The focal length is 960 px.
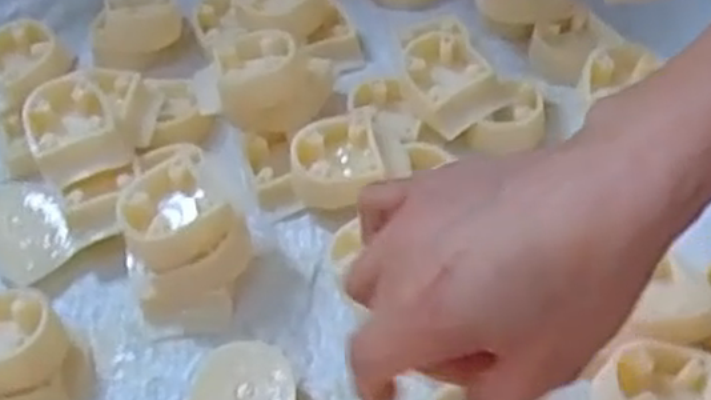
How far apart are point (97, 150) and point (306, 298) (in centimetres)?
14.3

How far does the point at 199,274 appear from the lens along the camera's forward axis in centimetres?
48.5

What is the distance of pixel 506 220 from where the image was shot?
0.292 m

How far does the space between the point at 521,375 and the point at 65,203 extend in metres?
0.301

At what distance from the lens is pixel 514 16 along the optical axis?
0.591 meters

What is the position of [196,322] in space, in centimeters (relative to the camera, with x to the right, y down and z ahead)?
(-8.1, 6.2, 49.3)

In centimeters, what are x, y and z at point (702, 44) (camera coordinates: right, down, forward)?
(11.2, -5.0, 30.6)

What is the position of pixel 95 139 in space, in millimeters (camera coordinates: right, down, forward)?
(-142, -33, 521)

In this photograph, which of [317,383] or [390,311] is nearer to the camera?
[390,311]

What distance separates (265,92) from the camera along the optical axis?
53.0 cm

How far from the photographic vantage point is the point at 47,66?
1.955ft

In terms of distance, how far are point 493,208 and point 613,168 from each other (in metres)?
0.038

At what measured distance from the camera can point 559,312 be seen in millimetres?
286

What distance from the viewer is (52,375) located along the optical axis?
463 mm

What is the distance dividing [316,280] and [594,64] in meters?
0.201

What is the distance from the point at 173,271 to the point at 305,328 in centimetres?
7.2

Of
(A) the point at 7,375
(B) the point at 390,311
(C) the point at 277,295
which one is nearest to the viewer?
(B) the point at 390,311

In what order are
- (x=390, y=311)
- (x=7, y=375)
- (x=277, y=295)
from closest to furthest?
(x=390, y=311), (x=7, y=375), (x=277, y=295)

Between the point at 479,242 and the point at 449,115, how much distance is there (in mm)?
257

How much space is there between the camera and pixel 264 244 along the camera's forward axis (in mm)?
524

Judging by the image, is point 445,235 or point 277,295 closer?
point 445,235

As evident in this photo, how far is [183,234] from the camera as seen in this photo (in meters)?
0.471
